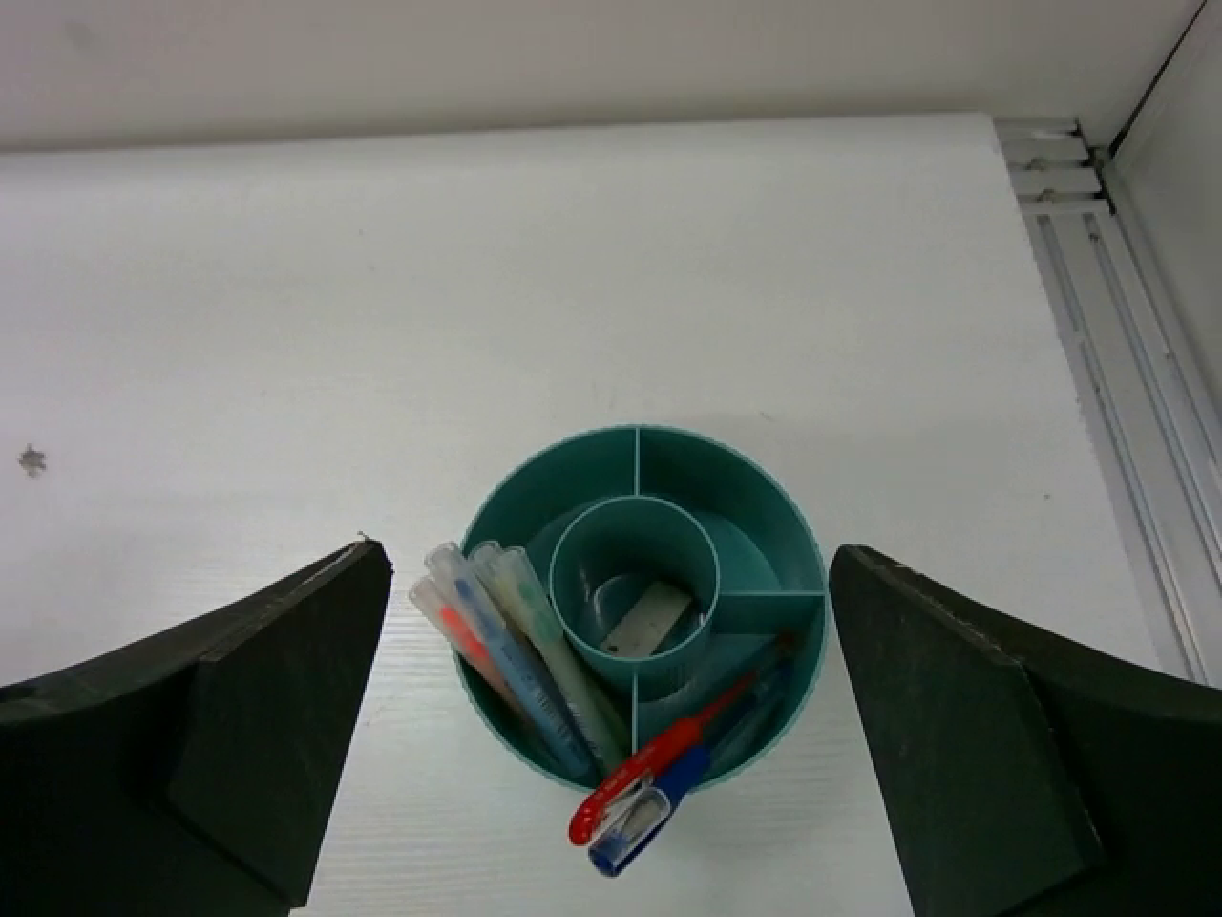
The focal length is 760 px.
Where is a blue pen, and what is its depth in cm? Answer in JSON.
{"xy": [447, 564], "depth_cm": 26.9}
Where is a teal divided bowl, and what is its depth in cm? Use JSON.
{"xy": [621, 507], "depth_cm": 28.5}
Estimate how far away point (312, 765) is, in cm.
11.4
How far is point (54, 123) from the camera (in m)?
0.539
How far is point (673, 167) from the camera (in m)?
0.514
